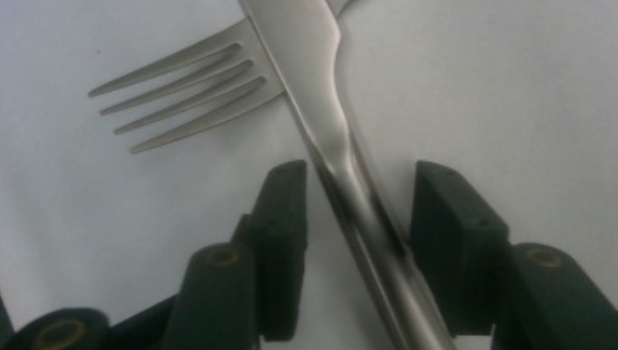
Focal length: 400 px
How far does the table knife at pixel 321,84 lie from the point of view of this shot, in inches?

4.4in.

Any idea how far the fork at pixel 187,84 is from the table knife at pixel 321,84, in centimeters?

Best guess: 3.8cm.

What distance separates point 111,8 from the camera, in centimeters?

About 11.5cm.

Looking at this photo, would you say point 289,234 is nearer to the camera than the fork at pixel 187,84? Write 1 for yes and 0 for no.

1

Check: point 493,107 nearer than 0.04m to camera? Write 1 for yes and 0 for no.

0

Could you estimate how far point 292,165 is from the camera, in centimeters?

It's roughly 10.8cm from the lens.

